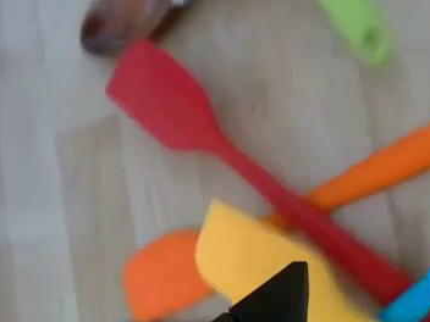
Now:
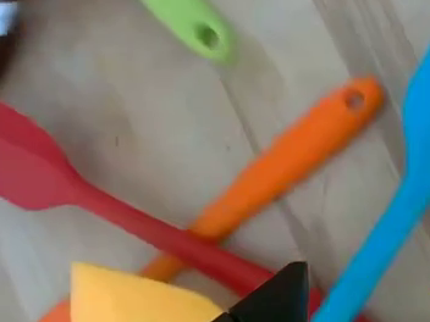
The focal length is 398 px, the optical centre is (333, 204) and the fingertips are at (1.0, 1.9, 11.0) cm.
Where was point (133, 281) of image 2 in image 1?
[259, 227]
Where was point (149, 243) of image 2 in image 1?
[268, 200]
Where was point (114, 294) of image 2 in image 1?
[240, 234]
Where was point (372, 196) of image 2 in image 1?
out of view
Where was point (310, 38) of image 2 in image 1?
out of view
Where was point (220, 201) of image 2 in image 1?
[335, 180]
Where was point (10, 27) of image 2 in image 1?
out of view
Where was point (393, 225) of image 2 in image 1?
out of view
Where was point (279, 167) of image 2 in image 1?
[394, 164]
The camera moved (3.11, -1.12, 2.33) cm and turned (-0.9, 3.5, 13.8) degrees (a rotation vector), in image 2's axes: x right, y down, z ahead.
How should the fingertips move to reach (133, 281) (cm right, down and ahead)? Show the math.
In image 1: (259, 227)
Lens distortion: small
Without the rotation = (259, 227) rotated by (0.9, -3.5, -13.8) degrees = (241, 241)
Parallax in x = 241 - 133 = 108 px
Pixels from centre = 241 - 333 = -92 px
Depth = (focal length * move right - pixels from centre * move ahead) / parallax = (398 * 3.11 - (-92) * 2.33) / 108 = (1237.78 - (-214.36)) / 108 = 1452.14 / 108 = 13.4 cm
Right of the camera = (x - centre x) * depth / focal length = (133 - 333) * 13.4 / 398 = -6.7 cm
Down from the camera = (y - centre y) * depth / focal length = (281 - 204) * 13.4 / 398 = 2.6 cm
Offset = (right, down, depth) - fingertips = (-6.7, 2.6, 13.4) - (1.0, 1.9, 11.0) = (-7.7, 0.7, 2.4) cm
Between the fingers? no
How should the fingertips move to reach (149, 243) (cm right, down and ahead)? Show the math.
In image 1: (268, 200)
Lens distortion: small
Without the rotation = (268, 200) rotated by (0.9, -3.5, -13.8) degrees = (243, 212)
Parallax in x = 243 - 149 = 94 px
Pixels from centre = 243 - 333 = -90 px
Depth = (focal length * move right - pixels from centre * move ahead) / parallax = (398 * 3.11 - (-90) * 2.33) / 94 = (1237.78 - (-209.7)) / 94 = 1447.48 / 94 = 15.4 cm
Right of the camera = (x - centre x) * depth / focal length = (149 - 333) * 15.4 / 398 = -7.1 cm
Down from the camera = (y - centre y) * depth / focal length = (243 - 204) * 15.4 / 398 = 1.5 cm
Offset = (right, down, depth) - fingertips = (-7.1, 1.5, 15.4) - (1.0, 1.9, 11.0) = (-8.1, -0.4, 4.4) cm
Between the fingers? no
